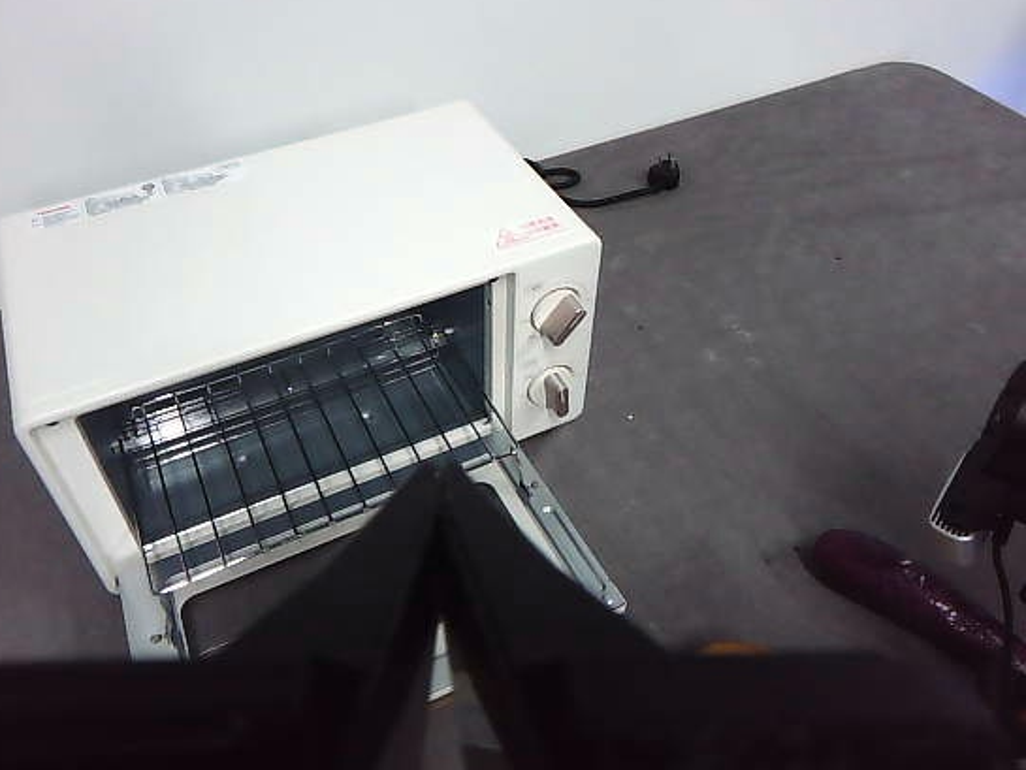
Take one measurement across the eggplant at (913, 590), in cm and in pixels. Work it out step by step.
True size ≈ 4.1 cm
Opposite edges: (896, 622), (927, 567)
Size in the image = √((927 − 896)² + (622 − 567)²) = 63 px
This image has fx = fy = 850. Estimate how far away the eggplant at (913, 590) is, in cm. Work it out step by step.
Depth = focal length × true size ÷ size in the image = 850 × 4.1 ÷ 63 = 55.3 cm
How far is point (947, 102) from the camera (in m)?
1.035
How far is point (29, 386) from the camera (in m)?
0.471
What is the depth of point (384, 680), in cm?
8.1
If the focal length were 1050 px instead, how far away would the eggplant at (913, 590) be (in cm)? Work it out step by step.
Depth = focal length × true size ÷ size in the image = 1050 × 4.1 ÷ 63 = 68.3 cm
